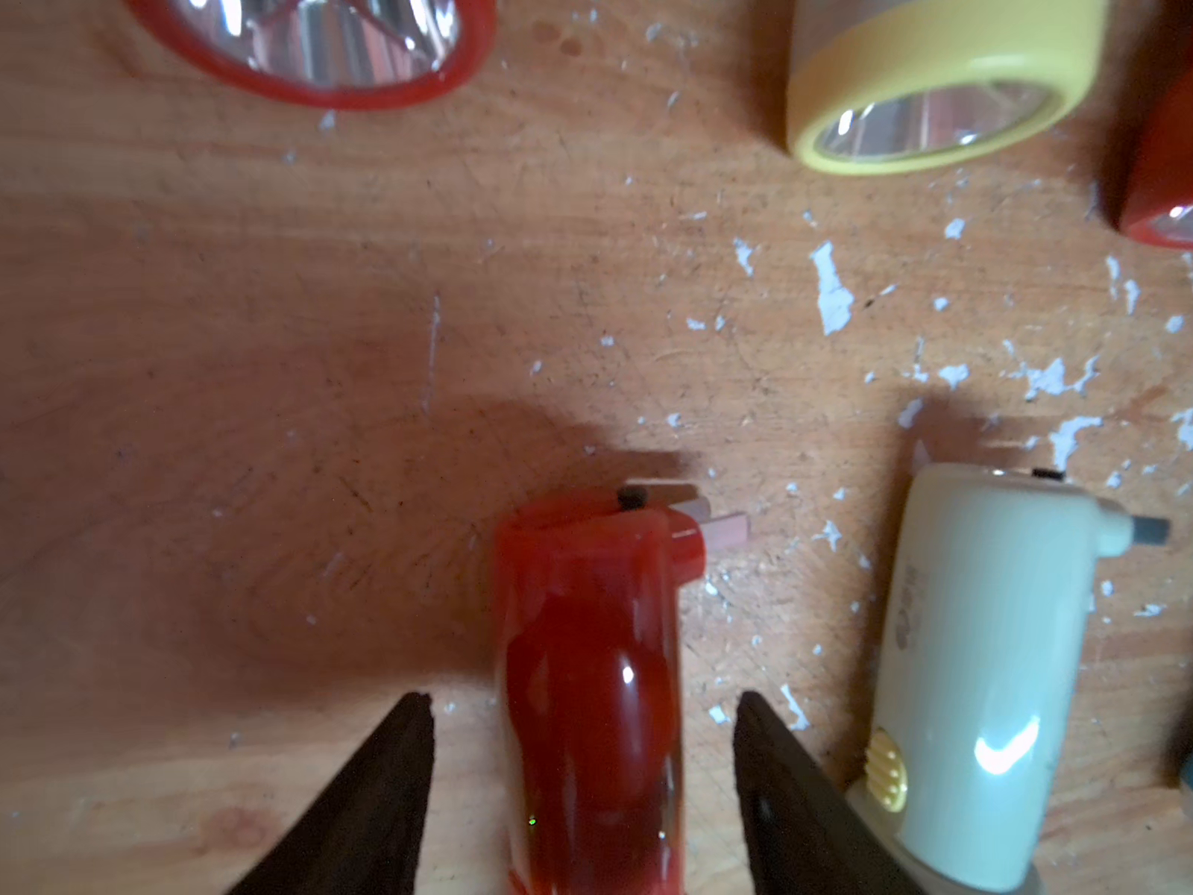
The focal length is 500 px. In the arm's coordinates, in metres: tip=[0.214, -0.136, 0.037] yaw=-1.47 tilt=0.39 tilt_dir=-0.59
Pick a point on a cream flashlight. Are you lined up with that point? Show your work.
Cream flashlight: at (978, 658)
Spot straight below the gripper: (579, 716)
Offset right in the image ~ 0.093 m
Offset up in the image ~ -0.001 m
Image right, in the arm's axes = (cos(yaw), sin(yaw)) = (cos(-1.47), sin(-1.47)) = (0.101, -0.995)
Image up, in the arm's axes = (-sin(yaw), cos(yaw)) = (0.995, 0.101)
Move = offset right * image right + offset up * image up = 0.093 * (0.101, -0.995) + (-0.001) * (0.995, 0.101) = (0.008, -0.093) m
Target = tip + move = (0.214, -0.136) + (0.008, -0.093) = (0.222, -0.229) m
Distance to move = sqrt(0.008**2 + (-0.093)**2) = 0.093 m
Lined up (within 0.02 m)? 0.093 >= 0.02, so no
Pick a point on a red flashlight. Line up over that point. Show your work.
Red flashlight: at (590, 696)
Spot straight below the gripper: (579, 716)
Offset right in the image ~ -0.002 m
Offset up in the image ~ 0.013 m
Image right, in the arm's axes = (cos(yaw), sin(yaw)) = (cos(-1.47), sin(-1.47)) = (0.101, -0.995)
Image up, in the arm's axes = (-sin(yaw), cos(yaw)) = (0.995, 0.101)
Move = offset right * image right + offset up * image up = -0.002 * (0.101, -0.995) + 0.013 * (0.995, 0.101) = (0.013, 0.003) m
Target = tip + move = (0.214, -0.136) + (0.013, 0.003) = (0.227, -0.133) m
Distance to move = sqrt(0.013**2 + 0.003**2) = 0.013 m
Lined up to begin with (within 0.02 m)? 0.013 < 0.02, so yes
